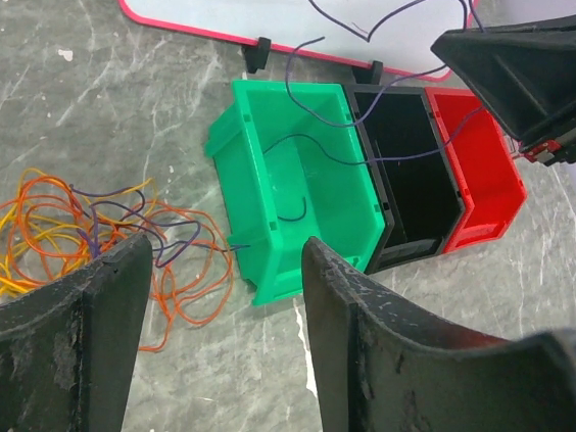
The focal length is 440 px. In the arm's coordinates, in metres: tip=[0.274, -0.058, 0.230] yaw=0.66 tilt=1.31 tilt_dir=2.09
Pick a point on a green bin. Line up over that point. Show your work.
Green bin: at (288, 182)
Going straight down, the gripper lands at: (103, 310)
Error right in the image ≈ 0.166 m
Error up in the image ≈ 0.138 m
Image right, in the arm's axes = (cos(yaw), sin(yaw)) = (cos(0.66), sin(0.66)) = (0.790, 0.613)
Image up, in the arm's axes = (-sin(yaw), cos(yaw)) = (-0.613, 0.790)
Move = error right · image right + error up · image up = 0.166 · (0.790, 0.613) + 0.138 · (-0.613, 0.790) = (0.047, 0.211) m
Target = tip + move = (0.274, -0.058) + (0.047, 0.211) = (0.321, 0.153) m
Length of the move = √(0.047² + 0.211²) = 0.216 m
Lined up to begin with (within 0.02 m)? 0.216 ≥ 0.02, so no
